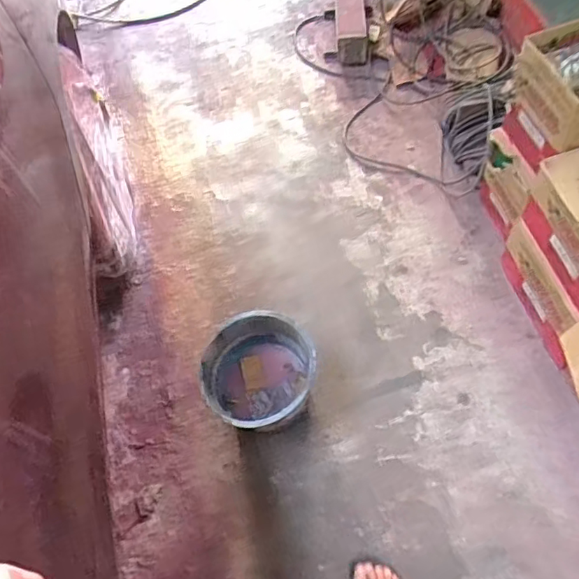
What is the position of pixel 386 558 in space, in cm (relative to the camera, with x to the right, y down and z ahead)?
(21.0, 58.3, 120.7)

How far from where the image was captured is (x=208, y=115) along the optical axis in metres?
1.71

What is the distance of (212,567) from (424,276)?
34.47 inches

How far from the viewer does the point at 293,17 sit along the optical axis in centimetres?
171.3

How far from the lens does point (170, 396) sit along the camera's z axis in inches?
57.03

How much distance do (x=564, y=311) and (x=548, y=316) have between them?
3.05 inches

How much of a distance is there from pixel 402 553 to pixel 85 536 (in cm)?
70.0

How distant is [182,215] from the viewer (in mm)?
1633

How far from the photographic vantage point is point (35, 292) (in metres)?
0.90

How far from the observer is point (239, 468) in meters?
1.35

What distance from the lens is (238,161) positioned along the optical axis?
1642 millimetres

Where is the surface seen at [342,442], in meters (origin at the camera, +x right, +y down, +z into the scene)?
(0.127, 0.370, 1.342)

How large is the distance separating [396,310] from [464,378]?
0.24 metres

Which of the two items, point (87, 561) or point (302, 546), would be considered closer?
point (87, 561)

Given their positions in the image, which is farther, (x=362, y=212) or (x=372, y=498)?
(x=362, y=212)

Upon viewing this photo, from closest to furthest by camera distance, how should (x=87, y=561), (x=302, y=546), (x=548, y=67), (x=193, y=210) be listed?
(x=87, y=561) < (x=548, y=67) < (x=302, y=546) < (x=193, y=210)

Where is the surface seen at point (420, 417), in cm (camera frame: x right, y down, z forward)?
(31.4, 30.8, 133.4)

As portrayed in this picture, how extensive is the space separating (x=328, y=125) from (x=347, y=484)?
976mm

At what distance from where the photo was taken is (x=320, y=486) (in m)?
1.30

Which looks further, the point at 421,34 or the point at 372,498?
the point at 421,34

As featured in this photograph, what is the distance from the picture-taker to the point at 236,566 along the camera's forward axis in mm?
1281

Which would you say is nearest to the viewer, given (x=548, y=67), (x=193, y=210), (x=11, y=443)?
(x=11, y=443)

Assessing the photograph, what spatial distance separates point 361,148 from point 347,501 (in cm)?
94.8
